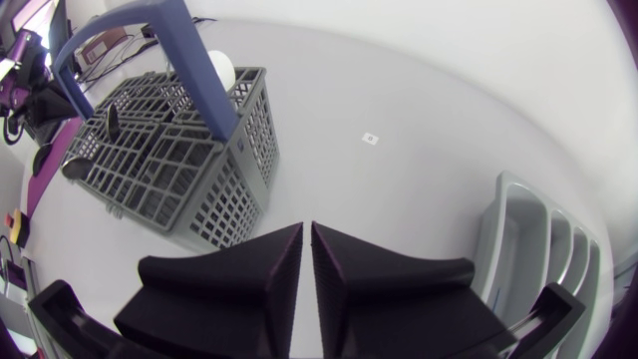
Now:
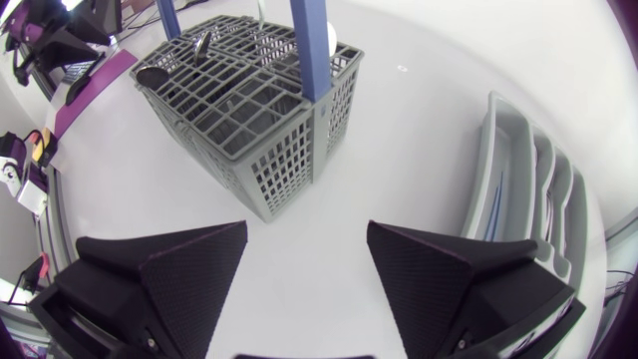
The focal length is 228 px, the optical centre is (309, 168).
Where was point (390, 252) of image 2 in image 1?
on the gripper
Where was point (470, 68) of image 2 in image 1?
[467, 108]
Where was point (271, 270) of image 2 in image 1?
out of view
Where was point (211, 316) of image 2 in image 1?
on the gripper
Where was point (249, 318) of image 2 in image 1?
out of view
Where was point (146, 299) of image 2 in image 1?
on the gripper
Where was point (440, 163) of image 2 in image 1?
hidden
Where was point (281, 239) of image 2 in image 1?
out of view
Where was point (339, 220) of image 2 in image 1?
out of view
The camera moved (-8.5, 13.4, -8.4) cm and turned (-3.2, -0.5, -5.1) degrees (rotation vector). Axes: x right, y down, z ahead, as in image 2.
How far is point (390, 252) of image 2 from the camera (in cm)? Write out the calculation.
In image 1: it moves with the camera, so can't triangulate
Estimated depth ≈ 8.4 cm
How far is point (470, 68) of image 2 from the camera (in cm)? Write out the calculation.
In image 1: (467, 108)
Lens distortion: too large to triangulate
Estimated depth ≈ 38.7 cm
